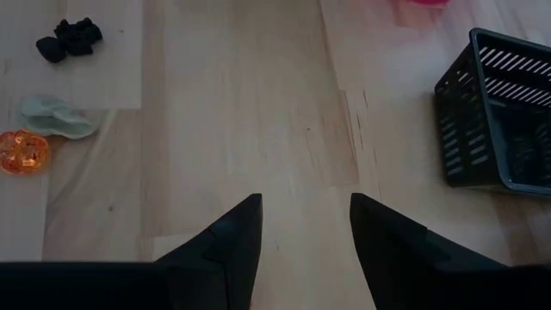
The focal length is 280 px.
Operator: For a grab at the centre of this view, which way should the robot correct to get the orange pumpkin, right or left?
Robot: left
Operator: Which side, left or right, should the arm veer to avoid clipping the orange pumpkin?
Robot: right
